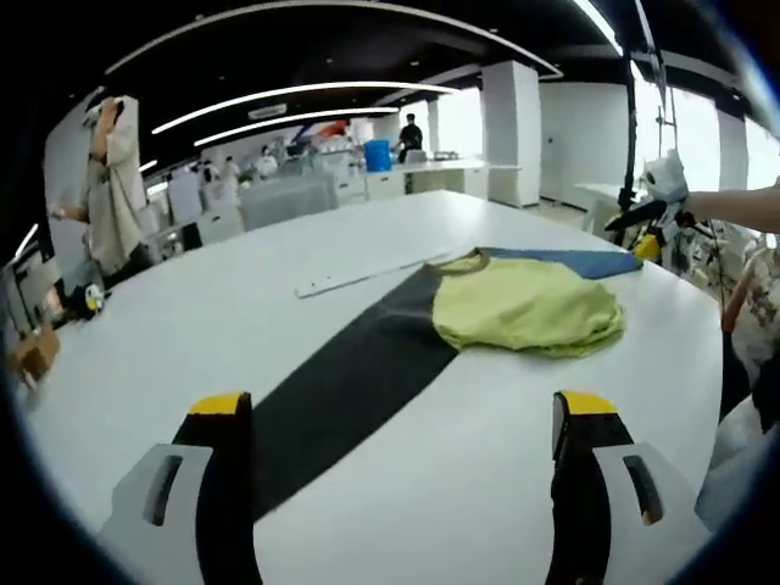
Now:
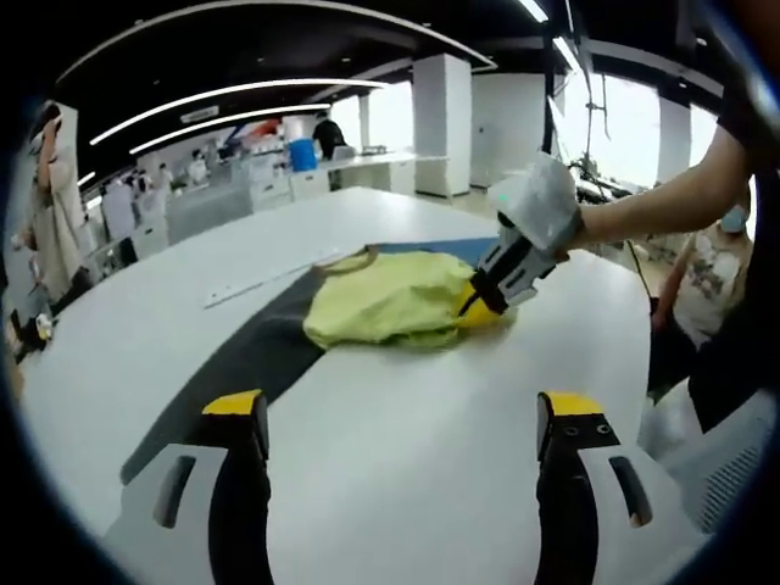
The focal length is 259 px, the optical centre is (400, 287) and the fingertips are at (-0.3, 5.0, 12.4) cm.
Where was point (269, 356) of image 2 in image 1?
[397, 352]
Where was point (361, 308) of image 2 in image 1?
[497, 312]
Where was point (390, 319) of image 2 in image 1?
[531, 327]
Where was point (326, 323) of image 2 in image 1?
[460, 324]
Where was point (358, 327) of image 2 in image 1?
[496, 331]
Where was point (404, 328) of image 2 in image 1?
[547, 338]
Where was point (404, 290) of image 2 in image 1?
[541, 298]
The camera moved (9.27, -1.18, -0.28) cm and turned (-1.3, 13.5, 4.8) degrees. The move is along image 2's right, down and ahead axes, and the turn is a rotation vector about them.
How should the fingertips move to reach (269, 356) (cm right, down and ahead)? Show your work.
In image 1: (397, 352)
Lens distortion: too large to triangulate
Depth: about 27.4 cm
Right of the camera: about -15.6 cm
Down from the camera: about 8.3 cm
From the fingertips = (right, down, depth) - fingertips = (-15.6, 8.3, 27.4) - (-0.3, 5.0, 12.4) = (-15.3, 3.3, 15.0) cm
Would the fingertips close on that exact spot? no
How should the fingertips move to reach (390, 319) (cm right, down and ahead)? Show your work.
In image 1: (531, 327)
Lens distortion: too large to triangulate
Depth: about 29.9 cm
Right of the camera = (x - centre x) * depth / focal length = (390 - 400) * 29.9 / 259 = -1.2 cm
Down from the camera = (y - centre y) * depth / focal length = (319 - 287) * 29.9 / 259 = 3.7 cm
From the fingertips = (right, down, depth) - fingertips = (-1.2, 3.7, 29.9) - (-0.3, 5.0, 12.4) = (-0.9, -1.3, 17.5) cm
Would the fingertips close on that exact spot? no
